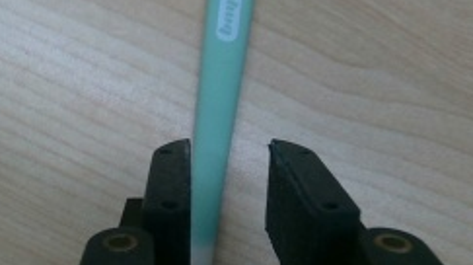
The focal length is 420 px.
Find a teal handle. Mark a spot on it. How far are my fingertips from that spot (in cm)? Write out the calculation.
Where the fingertips would meet: at (226, 180), depth ≈ 11.2 cm
Teal handle: at (230, 4), depth ≈ 13.7 cm
Ahead = object depth − fingertip depth = 13.7 − 11.2 = 2.5 cm
Right of the fingertips ≈ 0.3 cm
Down from the fingertips ≈ -5.5 cm
Straight-line distance = √(ahead² + right² + down²) = √(2.5² + 0.3² + (-5.5)²) = 6.0 cm
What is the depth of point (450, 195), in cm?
13.9
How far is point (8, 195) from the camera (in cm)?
13.2
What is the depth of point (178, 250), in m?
0.076
